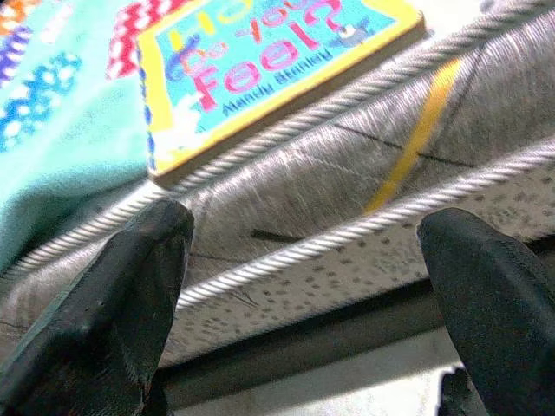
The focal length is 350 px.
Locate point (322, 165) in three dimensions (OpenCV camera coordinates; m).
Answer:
(0.021, -0.020, 0.177)

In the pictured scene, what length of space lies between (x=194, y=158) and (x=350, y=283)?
132 mm

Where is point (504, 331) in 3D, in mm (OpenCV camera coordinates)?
(42, 24, 65)

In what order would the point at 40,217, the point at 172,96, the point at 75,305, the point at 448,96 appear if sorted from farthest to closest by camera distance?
the point at 172,96
the point at 40,217
the point at 448,96
the point at 75,305

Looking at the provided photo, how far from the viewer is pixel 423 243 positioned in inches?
4.06

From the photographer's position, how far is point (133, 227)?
7.6 centimetres

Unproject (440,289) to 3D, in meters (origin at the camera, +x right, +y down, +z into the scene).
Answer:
(0.042, 0.022, 0.092)

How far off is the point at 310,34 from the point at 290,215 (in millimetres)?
109

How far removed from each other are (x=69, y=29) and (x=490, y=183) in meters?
0.54

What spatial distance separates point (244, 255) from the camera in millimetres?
209

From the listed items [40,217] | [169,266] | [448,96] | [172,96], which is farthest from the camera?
[172,96]

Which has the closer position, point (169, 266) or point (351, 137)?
point (169, 266)

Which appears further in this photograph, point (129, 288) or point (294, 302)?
point (294, 302)

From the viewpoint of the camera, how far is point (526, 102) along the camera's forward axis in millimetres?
156

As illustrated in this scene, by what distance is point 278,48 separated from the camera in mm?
214

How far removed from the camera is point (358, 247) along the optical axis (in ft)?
0.67

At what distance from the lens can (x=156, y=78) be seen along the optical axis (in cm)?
26.9

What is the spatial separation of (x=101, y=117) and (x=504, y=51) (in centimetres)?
25.3

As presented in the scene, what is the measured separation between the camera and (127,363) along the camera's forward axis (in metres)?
0.06

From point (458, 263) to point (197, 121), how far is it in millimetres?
171

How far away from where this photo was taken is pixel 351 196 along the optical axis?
0.18 m

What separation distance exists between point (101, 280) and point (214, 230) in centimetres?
13.9

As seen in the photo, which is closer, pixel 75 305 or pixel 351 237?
pixel 75 305
